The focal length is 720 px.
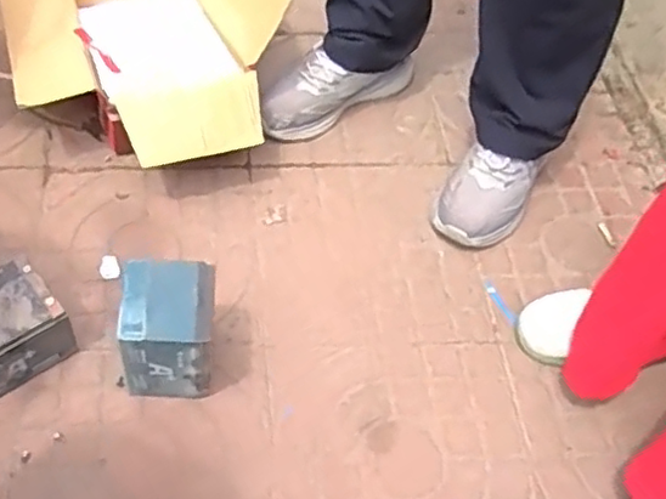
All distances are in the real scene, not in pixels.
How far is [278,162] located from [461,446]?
482 mm

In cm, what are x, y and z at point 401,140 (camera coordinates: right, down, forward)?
(10.0, -16.6, 115.5)

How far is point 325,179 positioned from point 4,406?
551 millimetres

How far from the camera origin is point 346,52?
107.3 centimetres

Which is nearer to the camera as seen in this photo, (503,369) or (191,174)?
(503,369)

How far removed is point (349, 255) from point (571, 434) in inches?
13.69

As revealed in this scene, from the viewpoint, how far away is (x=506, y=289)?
1022 mm

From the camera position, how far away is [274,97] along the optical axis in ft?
3.566

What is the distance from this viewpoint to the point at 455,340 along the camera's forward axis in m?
0.959

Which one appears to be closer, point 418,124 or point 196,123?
point 196,123

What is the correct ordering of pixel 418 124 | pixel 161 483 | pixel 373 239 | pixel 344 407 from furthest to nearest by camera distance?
pixel 418 124 > pixel 373 239 > pixel 344 407 > pixel 161 483

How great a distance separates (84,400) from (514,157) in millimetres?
649

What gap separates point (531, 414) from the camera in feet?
2.989

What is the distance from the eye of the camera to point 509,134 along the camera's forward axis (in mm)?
1023

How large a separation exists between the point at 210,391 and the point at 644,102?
844 millimetres

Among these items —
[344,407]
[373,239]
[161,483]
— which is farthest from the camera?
[373,239]

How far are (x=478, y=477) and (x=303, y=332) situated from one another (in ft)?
0.873

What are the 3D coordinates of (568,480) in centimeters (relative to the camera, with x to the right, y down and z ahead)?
(26.6, 26.7, 87.3)

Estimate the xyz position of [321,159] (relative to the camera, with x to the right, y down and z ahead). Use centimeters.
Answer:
(-2.1, -13.3, 110.8)

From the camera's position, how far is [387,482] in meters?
0.833

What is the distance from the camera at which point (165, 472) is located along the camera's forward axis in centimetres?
79.4

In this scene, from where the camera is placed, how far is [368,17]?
103.3cm

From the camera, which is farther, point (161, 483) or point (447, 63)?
point (447, 63)
